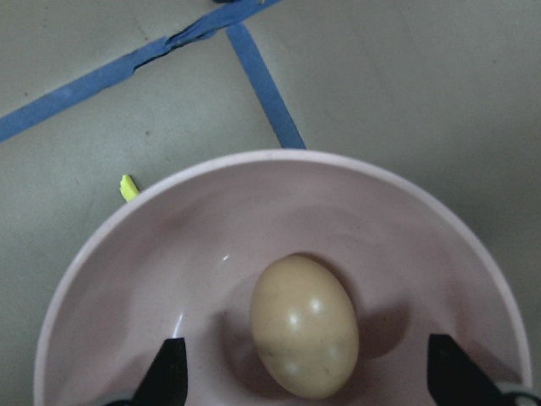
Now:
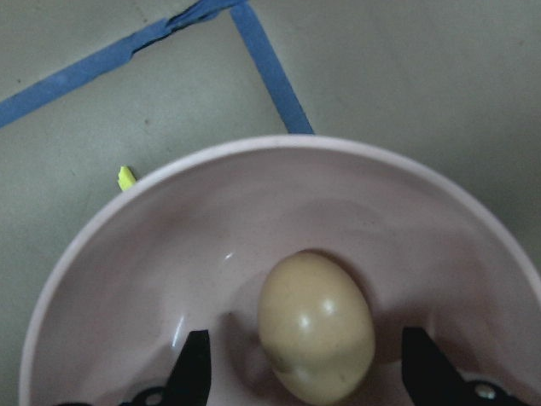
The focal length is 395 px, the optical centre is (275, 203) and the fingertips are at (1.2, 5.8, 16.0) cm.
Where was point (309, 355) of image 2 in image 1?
[296, 350]
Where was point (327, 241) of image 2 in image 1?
[316, 245]
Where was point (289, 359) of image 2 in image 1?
[278, 354]
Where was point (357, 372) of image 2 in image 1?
[341, 366]
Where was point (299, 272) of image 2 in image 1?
[288, 274]
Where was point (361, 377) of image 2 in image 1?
[347, 371]
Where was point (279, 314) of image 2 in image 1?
[269, 312]
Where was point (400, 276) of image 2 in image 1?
[383, 277]
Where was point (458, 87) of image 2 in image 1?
[437, 102]
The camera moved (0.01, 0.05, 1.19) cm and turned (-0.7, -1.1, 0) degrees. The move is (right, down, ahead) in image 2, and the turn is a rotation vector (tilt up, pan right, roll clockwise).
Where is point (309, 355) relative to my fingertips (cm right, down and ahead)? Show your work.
Match in image 1: (296, 350)
Lens distortion: small
Without the rotation = (296, 350) rotated by (0.7, 1.1, 0) degrees = (304, 345)
Disparity in y = 345 - 355 = -10 px
Pixels from centre = 345 - 203 = 142 px
Depth = (focal length · move down - pixels from centre · move ahead) / disparity = (395 · 0.05 - 142 · 1.19) / (-10) = (19.75 - 168.98) / (-10) = -149.23 / (-10) = 14.9 cm
Right of the camera = (x - centre x) · depth / focal length = (309 - 275) · 14.9 / 395 = 1.3 cm
Down from the camera = (y - centre y) · depth / focal length = (355 - 203) · 14.9 / 395 = 5.7 cm
Offset = (right, down, depth) - fingertips = (1.3, 5.7, 14.9) - (1.2, 5.8, 16.0) = (0.1, -0.1, -1.1) cm
Between the fingers? yes
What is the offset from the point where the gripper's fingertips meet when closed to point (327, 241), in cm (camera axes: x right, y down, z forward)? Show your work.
Match in image 1: (316, 245)
Lens distortion: small
Without the rotation = (316, 245) rotated by (0.7, 1.1, 0) degrees = (324, 240)
Disparity in x = 324 - 327 = -3 px, too small to triangulate
Depth ≈ 16.4 cm
Right of the camera = (x - centre x) · depth / focal length = (327 - 275) · 16.4 / 395 = 2.2 cm
Down from the camera = (y - centre y) · depth / focal length = (241 - 203) · 16.4 / 395 = 1.6 cm
Offset = (right, down, depth) - fingertips = (2.2, 1.6, 16.4) - (1.2, 5.8, 16.0) = (1.0, -4.2, 0.4) cm
Between the fingers? no
